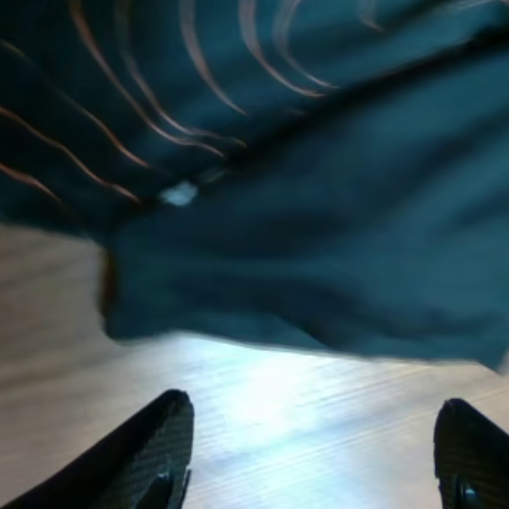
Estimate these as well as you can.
Input: How far should I advance the hand so its fingertips are level with the fabric near (x=353, y=163)?
Output: Something like 2.2 in.
Input: Shift the hand to face the fabric near (x=353, y=163): how much over and up or down?
Output: I'd say 0.4 in right and 1.4 in up.
